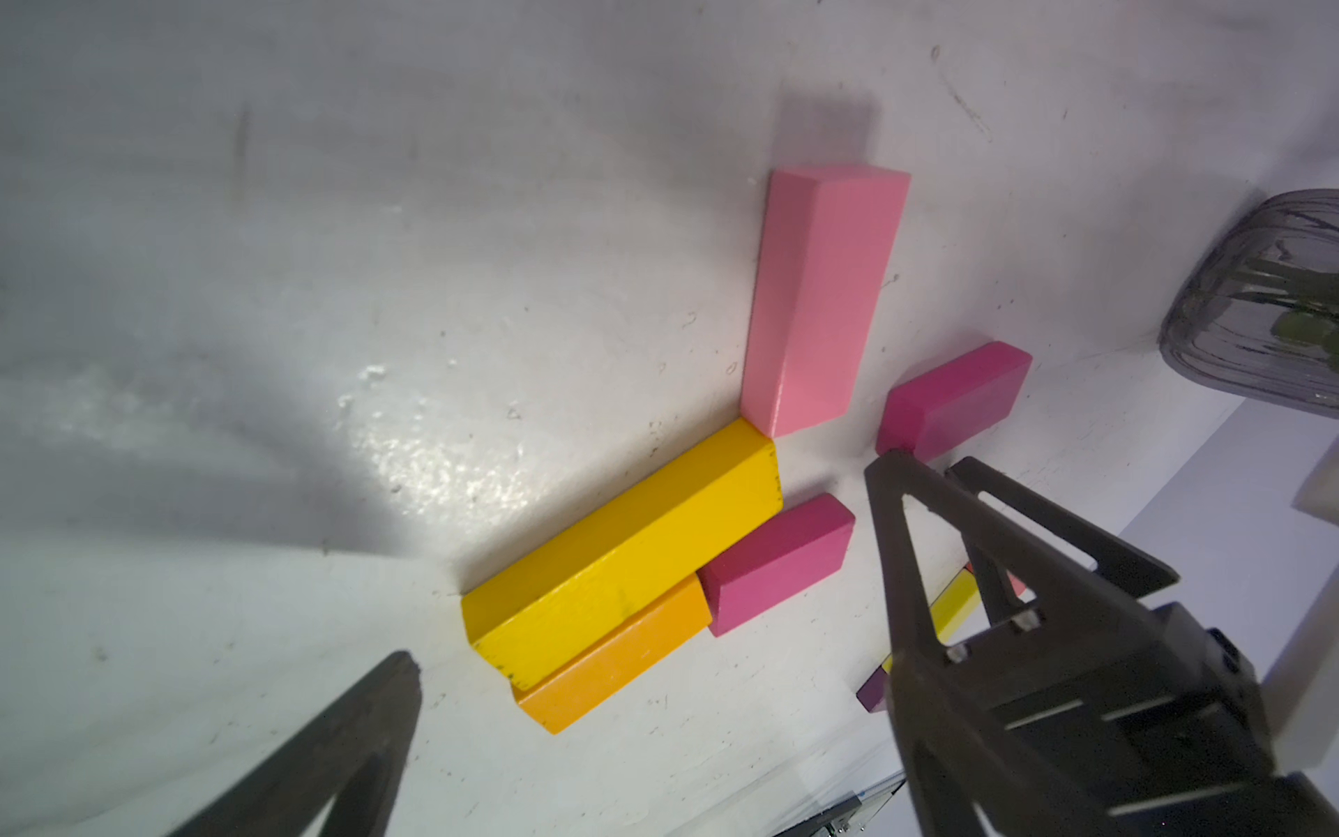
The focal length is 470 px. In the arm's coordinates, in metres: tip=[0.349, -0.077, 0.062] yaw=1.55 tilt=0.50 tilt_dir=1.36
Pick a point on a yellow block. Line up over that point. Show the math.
Yellow block: pixel (623, 559)
Where the gripper would land: (602, 567)
Gap right in the image ~ 0.006 m
Gap up in the image ~ 0.000 m
Image right, in the arm's axes = (cos(yaw), sin(yaw)) = (cos(1.55), sin(1.55)) = (0.021, 1.000)
Image up, in the arm's axes = (-sin(yaw), cos(yaw)) = (-1.000, 0.021)
Move = gap right * image right + gap up * image up = 0.006 * (0.021, 1.000) + 0.000 * (-1.000, 0.021) = (0.000, 0.006) m
New position = tip + move = (0.349, -0.077) + (0.000, 0.006) = (0.349, -0.071) m
Distance to move = sqrt(0.000**2 + 0.006**2) = 0.006 m
Lined up before moving (within 0.02 m)? 0.006 < 0.02, so yes
